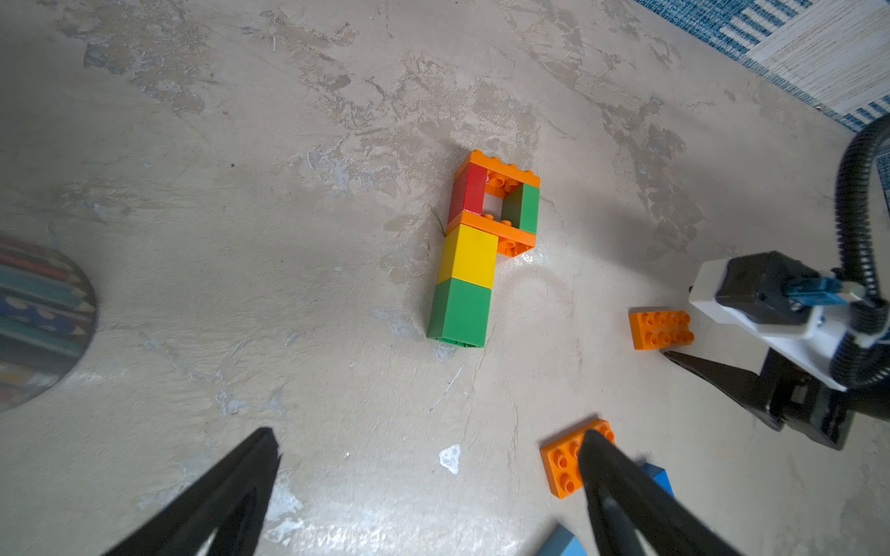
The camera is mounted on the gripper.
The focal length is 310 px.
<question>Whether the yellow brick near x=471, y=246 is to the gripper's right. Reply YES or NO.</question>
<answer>YES</answer>
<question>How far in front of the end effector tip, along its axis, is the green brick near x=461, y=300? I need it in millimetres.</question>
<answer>119 mm</answer>
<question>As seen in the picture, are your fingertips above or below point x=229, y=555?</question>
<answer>above</answer>
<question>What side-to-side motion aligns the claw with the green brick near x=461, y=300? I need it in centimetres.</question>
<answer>2 cm right</answer>
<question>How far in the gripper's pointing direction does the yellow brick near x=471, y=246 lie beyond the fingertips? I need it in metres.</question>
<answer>0.14 m</answer>
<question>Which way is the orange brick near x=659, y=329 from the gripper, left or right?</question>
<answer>right</answer>
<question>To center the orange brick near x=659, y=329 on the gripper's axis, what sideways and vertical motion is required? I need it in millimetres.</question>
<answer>213 mm right and 88 mm down</answer>
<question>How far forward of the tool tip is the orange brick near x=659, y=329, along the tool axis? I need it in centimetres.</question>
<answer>17 cm</answer>
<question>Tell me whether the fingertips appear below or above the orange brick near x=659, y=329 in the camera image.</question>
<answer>below</answer>
